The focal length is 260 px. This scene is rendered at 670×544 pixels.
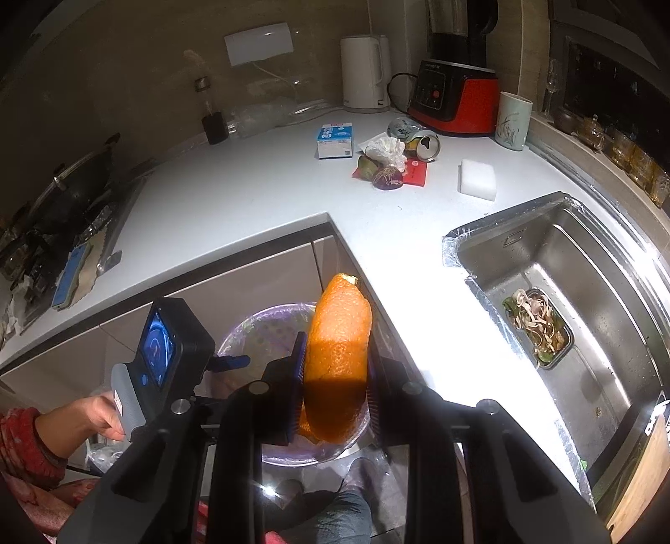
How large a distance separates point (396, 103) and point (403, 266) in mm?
642

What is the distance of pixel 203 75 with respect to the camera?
1.682 feet

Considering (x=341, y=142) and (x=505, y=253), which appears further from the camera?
(x=341, y=142)

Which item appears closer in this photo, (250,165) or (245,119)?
(250,165)

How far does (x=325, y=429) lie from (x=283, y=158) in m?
0.509

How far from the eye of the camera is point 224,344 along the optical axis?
401 mm

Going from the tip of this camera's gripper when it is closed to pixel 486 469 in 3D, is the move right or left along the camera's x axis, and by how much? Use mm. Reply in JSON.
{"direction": "right", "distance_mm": 38}

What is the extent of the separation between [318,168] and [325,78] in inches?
19.73

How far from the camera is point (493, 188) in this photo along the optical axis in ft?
1.080

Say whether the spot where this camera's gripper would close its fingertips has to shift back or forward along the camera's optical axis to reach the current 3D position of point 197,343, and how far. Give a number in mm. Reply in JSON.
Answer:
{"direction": "forward", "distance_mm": 32}

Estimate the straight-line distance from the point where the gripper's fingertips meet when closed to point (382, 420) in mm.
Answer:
63

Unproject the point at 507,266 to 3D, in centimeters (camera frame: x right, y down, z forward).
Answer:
(34.6, -1.8, 43.2)

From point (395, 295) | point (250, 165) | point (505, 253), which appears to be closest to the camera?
point (395, 295)

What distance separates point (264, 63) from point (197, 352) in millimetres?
792

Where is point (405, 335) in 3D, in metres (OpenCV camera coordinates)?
(0.065, 0.055, 0.226)

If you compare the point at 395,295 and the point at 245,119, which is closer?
the point at 395,295

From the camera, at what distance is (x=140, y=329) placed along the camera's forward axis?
1.254ft

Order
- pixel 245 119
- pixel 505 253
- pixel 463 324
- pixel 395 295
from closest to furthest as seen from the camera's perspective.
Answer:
pixel 463 324 < pixel 395 295 < pixel 505 253 < pixel 245 119

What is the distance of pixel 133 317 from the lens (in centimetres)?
35.5

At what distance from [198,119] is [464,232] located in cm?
79.5

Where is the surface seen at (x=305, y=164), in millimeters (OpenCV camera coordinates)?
(-53, -209, 454)

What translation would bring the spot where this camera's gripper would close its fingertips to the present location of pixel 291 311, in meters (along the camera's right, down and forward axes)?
(-0.073, 0.025, 0.303)

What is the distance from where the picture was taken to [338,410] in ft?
0.295

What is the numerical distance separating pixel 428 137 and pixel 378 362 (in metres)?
0.423

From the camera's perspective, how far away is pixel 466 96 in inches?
16.76

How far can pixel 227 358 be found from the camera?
0.285 m

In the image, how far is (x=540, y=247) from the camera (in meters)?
0.440
